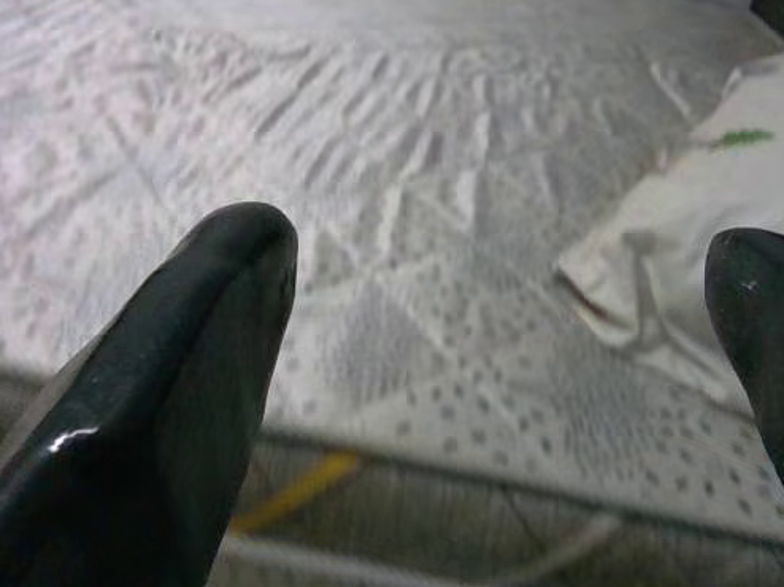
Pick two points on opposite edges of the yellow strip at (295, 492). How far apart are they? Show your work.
Real span: about 8.1 cm
Opposite edges: (232, 534), (357, 452)
Span in pixels = sqrt((357 - 232)^2 + (534 - 452)^2) = 149 px
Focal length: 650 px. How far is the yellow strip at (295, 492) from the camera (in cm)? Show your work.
Depth = focal length * real span / span in pixels = 650 * 8.1 / 149 = 35.3 cm
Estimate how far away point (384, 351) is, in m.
0.400
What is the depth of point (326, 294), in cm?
43.4
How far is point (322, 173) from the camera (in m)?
0.561
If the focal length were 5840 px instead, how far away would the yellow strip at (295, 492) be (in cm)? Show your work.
Depth = focal length * real span / span in pixels = 5840 * 8.1 / 149 = 317.5 cm
